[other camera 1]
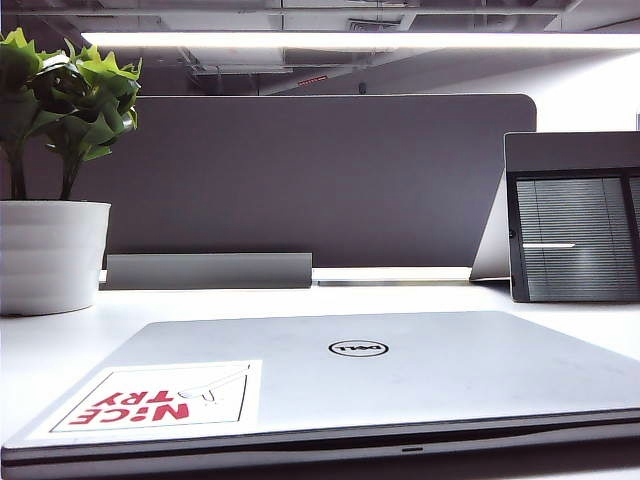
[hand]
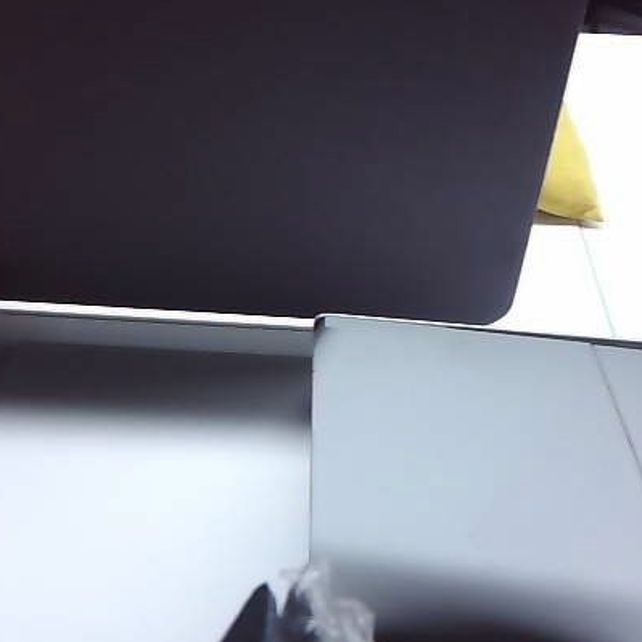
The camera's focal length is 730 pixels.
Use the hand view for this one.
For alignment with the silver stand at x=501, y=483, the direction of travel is right.
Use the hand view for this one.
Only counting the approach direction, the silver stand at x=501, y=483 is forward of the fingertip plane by 0.192 m.
